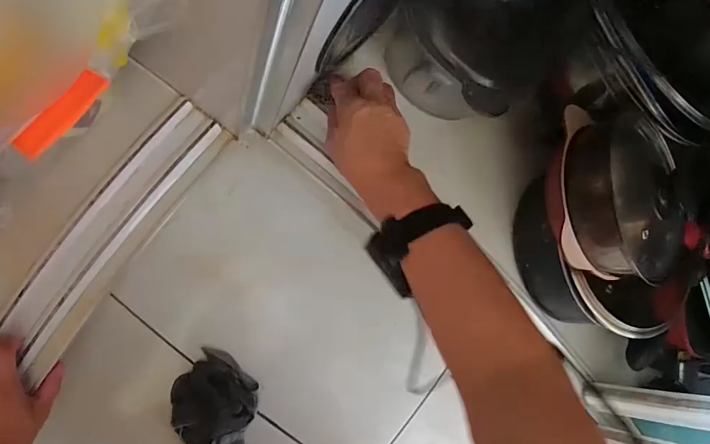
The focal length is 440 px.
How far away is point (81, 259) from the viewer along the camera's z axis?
358mm

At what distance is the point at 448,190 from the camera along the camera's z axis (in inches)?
20.01

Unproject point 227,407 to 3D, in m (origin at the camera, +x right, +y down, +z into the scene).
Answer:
(-0.153, 0.226, 0.489)

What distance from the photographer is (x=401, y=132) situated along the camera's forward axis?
420 mm

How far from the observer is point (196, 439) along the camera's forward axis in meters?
0.479

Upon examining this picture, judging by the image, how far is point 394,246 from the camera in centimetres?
37.5

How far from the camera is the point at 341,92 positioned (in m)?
0.433

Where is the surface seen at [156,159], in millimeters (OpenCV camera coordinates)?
(-193, -66, 403)

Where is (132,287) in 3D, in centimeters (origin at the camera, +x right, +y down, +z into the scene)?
(-32.9, 9.3, 59.2)

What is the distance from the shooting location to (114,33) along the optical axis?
0.683 ft

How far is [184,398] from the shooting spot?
482 mm

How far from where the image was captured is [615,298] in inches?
17.73
